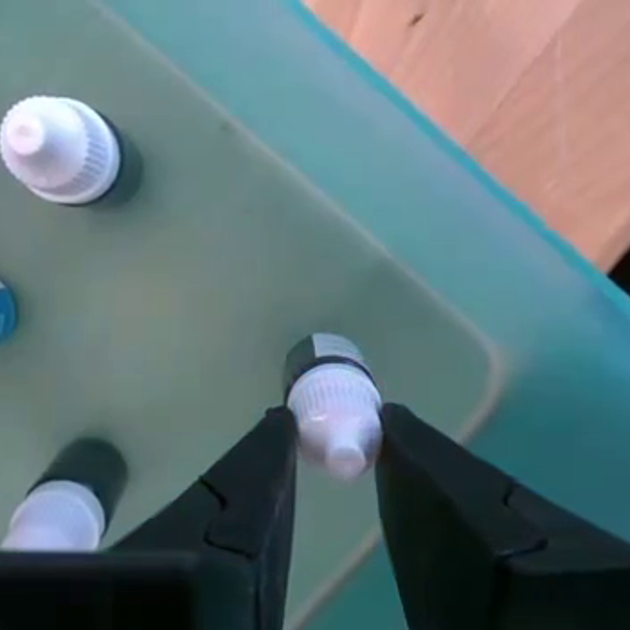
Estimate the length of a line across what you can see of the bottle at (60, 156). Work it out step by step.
Real size ≈ 1.8 cm
Edges: (60, 98), (60, 204)
Size in the image = 204 - 98 = 106 px
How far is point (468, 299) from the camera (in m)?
0.142
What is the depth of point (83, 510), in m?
0.109
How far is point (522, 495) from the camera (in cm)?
6.9
